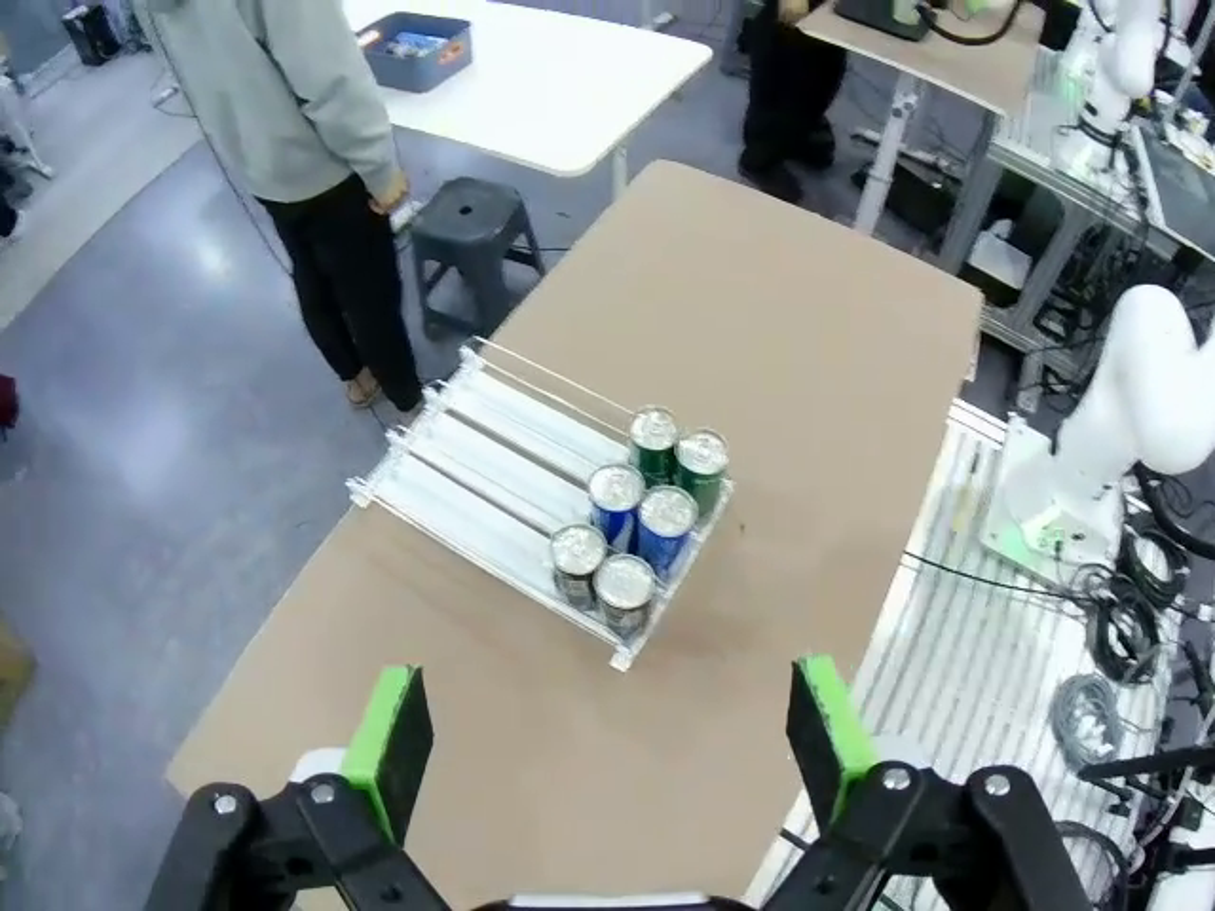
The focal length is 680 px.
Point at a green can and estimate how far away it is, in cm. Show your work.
Location: (703, 456)
Edge pixels: (676, 475), (726, 475)
Span in the image = 726 - 676 = 50 px
True span: about 4.7 cm
Depth = focal length * true span / span in the image = 680 * 4.7 / 50 = 63.9 cm
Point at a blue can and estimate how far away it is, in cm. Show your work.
Location: (669, 513)
Edge pixels: (638, 522), (687, 542)
Span in the image = sqrt((687 - 638)^2 + (542 - 522)^2) = 53 px
True span: about 5.0 cm
Depth = focal length * true span / span in the image = 680 * 5.0 / 53 = 64.2 cm
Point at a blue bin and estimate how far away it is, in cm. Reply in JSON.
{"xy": [414, 71], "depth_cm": 121.6}
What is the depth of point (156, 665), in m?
1.522
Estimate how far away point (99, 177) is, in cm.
266.5
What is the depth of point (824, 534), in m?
0.764
